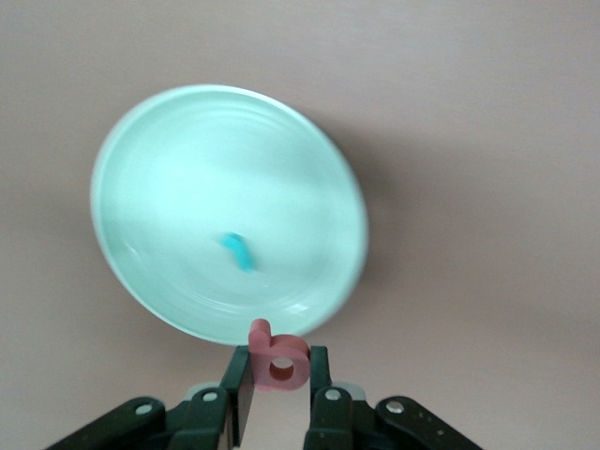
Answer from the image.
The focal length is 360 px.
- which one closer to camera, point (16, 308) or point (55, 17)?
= point (55, 17)
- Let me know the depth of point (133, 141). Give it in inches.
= 9.9
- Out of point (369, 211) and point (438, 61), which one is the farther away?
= point (369, 211)
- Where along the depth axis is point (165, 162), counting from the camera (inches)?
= 10.4
